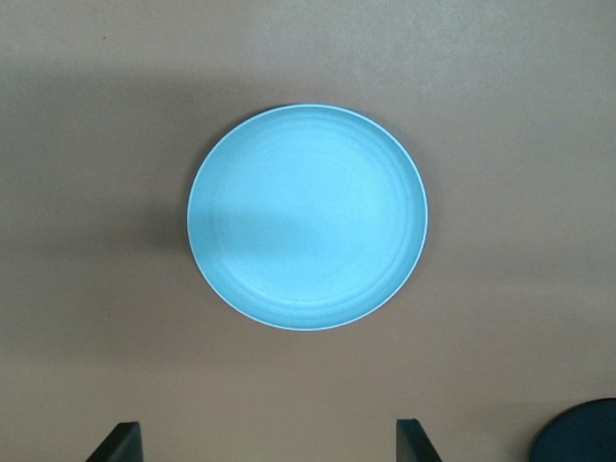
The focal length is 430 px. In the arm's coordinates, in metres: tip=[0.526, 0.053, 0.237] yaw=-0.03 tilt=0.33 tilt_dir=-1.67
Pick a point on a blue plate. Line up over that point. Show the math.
Blue plate: pixel (308, 210)
Going straight down, the gripper lands at: (289, 222)
Offset right in the image ~ 0.016 m
Offset up in the image ~ 0.010 m
Image right, in the arm's axes = (cos(yaw), sin(yaw)) = (cos(-0.03), sin(-0.03)) = (1.000, -0.030)
Image up, in the arm's axes = (-sin(yaw), cos(yaw)) = (0.030, 1.000)
Move = offset right * image right + offset up * image up = 0.016 * (1.000, -0.030) + 0.010 * (0.030, 1.000) = (0.016, 0.010) m
New position = tip + move = (0.526, 0.053) + (0.016, 0.010) = (0.542, 0.063) m
Length of the move = sqrt(0.016**2 + 0.010**2) = 0.019 m
Already lined up (within 0.02 m)? 0.019 < 0.02, so yes
